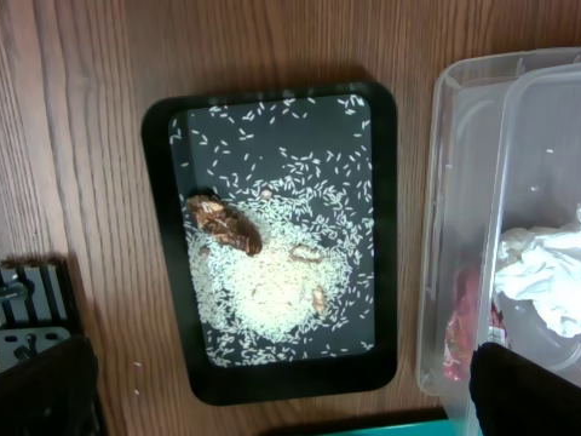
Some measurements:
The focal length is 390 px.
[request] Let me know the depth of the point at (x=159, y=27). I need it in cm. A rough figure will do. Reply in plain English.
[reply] The camera sees the point at (x=159, y=27) at a depth of 30 cm.
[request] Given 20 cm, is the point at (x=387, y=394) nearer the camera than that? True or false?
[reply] false
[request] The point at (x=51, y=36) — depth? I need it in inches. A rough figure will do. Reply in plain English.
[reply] The estimated depth of the point at (x=51, y=36) from the camera is 12 in.
